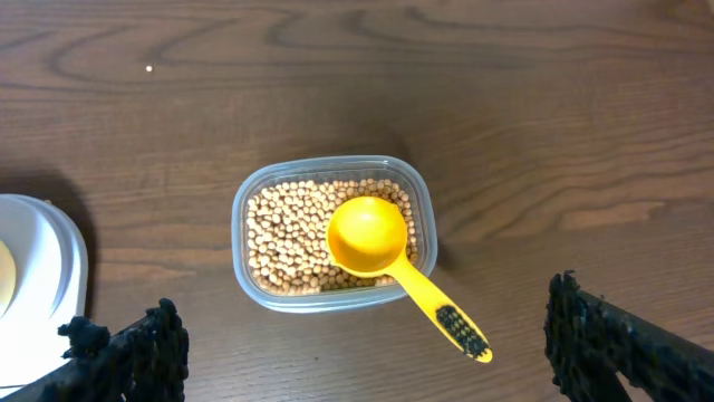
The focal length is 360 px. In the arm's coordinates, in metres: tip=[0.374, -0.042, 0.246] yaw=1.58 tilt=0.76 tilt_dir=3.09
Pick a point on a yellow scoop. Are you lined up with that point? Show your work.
Yellow scoop: at (368, 235)
Going straight down, the gripper lands at: (337, 324)
Gap right in the image ≈ 0.024 m
Gap up in the image ≈ 0.071 m
Image right, in the arm's axes = (cos(yaw), sin(yaw)) = (cos(1.58), sin(1.58)) = (-0.009, 1.000)
Image up, in the arm's axes = (-sin(yaw), cos(yaw)) = (-1.000, -0.009)
Move = gap right * image right + gap up * image up = 0.024 * (-0.009, 1.000) + 0.071 * (-1.000, -0.009) = (-0.071, 0.023) m
Target = tip + move = (0.374, -0.042) + (-0.071, 0.023) = (0.303, -0.019) m
Distance to move = sqrt((-0.071)^2 + 0.023^2) = 0.075 m
Lined up (within 0.02 m)? 0.075 >= 0.02, so no
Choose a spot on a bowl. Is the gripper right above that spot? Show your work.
Bowl: at (373, 166)
Going straight down, the gripper lands at: (337, 324)
Gap right in the image ≈ 0.026 m
Gap up in the image ≈ 0.127 m
Image right, in the arm's axes = (cos(yaw), sin(yaw)) = (cos(1.58), sin(1.58)) = (-0.009, 1.000)
Image up, in the arm's axes = (-sin(yaw), cos(yaw)) = (-1.000, -0.009)
Move = gap right * image right + gap up * image up = 0.026 * (-0.009, 1.000) + 0.127 * (-1.000, -0.009) = (-0.127, 0.025) m
Target = tip + move = (0.374, -0.042) + (-0.127, 0.025) = (0.247, -0.017) m
Distance to move = sqrt((-0.127)^2 + 0.025^2) = 0.129 m
Lined up (within 0.02 m)? 0.129 >= 0.02, so no
